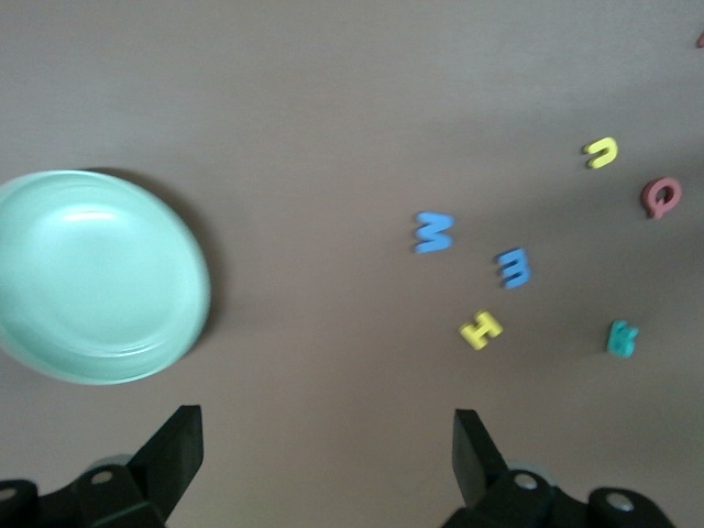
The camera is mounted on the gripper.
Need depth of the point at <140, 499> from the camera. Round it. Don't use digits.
nine centimetres
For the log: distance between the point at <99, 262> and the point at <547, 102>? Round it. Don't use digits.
forty-three centimetres
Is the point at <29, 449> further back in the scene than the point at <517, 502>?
yep
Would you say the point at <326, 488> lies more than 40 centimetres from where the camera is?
yep
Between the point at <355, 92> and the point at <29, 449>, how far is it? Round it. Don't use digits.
forty-nine centimetres
